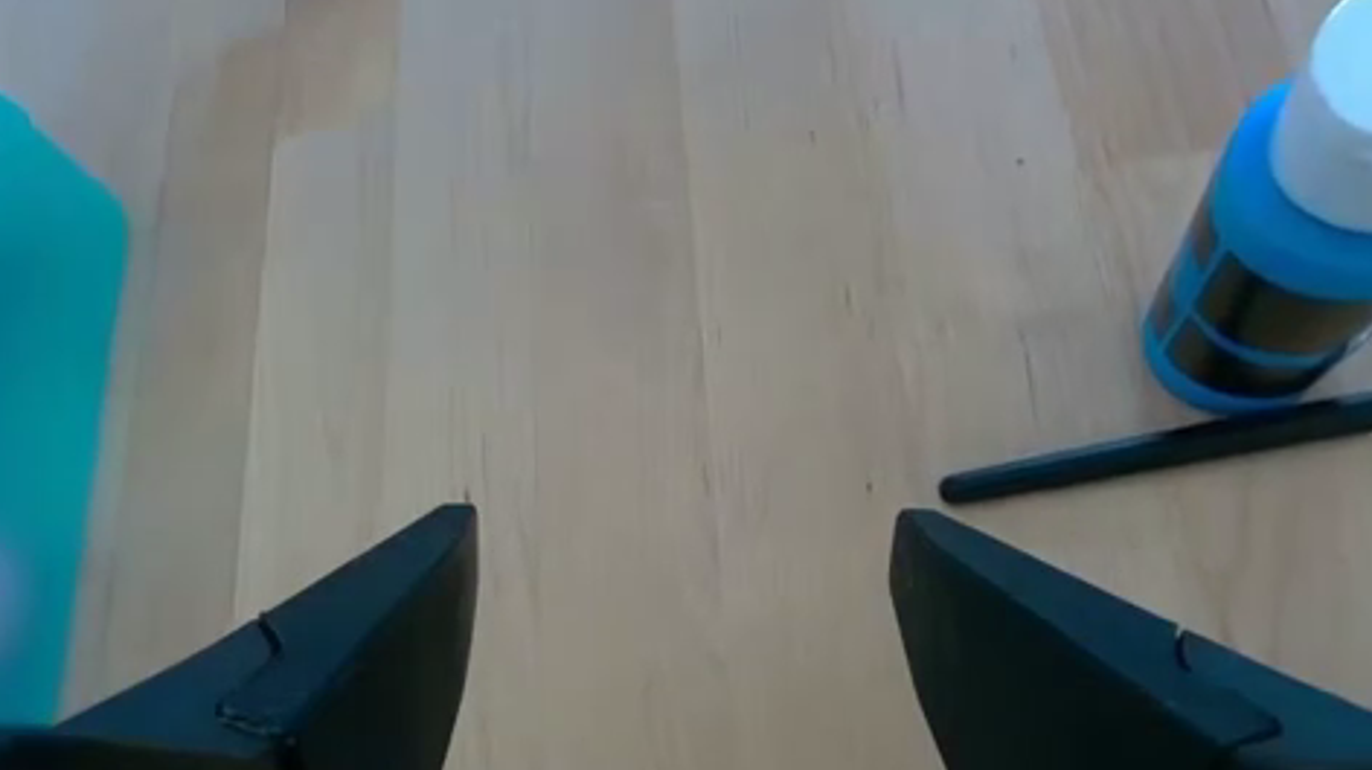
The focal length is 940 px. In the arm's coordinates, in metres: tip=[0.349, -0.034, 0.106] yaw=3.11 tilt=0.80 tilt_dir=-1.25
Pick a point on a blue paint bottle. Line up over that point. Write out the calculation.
Blue paint bottle: pixel (1358, 190)
Going straight down, the gripper lands at: (812, 654)
Error right in the image ≈ 0.085 m
Error up in the image ≈ 0.045 m
Image right, in the arm's axes = (cos(yaw), sin(yaw)) = (cos(3.11), sin(3.11)) = (-1.000, 0.032)
Image up, in the arm's axes = (-sin(yaw), cos(yaw)) = (-0.032, -1.000)
Move = error right × image right + error up × image up = 0.085 × (-1.000, 0.032) + 0.045 × (-0.032, -1.000) = (-0.086, -0.042) m
New position = tip + move = (0.349, -0.034) + (-0.086, -0.042) = (0.263, -0.076) m
Distance to move = √((-0.086)² + (-0.042)²) = 0.096 m
Lined up before moving (within 0.02 m)? 0.096 ≥ 0.02, so no
